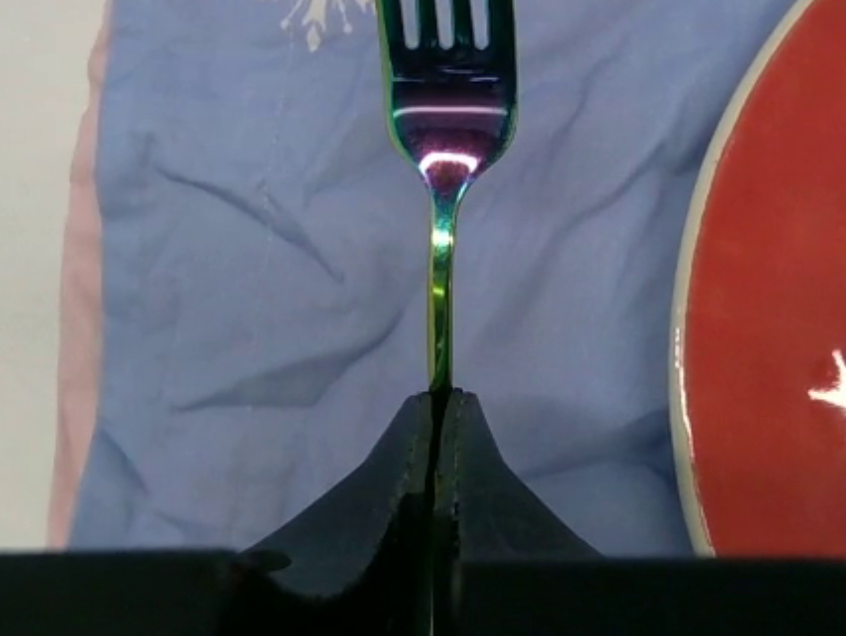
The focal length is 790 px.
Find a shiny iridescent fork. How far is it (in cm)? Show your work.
Position in the image: (449, 94)
Opposite edges: (387, 114), (514, 103)
Size in pixels = √((514 - 387)² + (114 - 103)²) = 127 px
Physical size ≈ 2.3 cm
Distance = focal length × physical size / size in pixels = 790 × 2.3 / 127 = 14.3 cm
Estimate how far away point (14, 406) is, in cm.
22.3
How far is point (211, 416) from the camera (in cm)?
20.3
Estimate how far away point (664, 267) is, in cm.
17.1
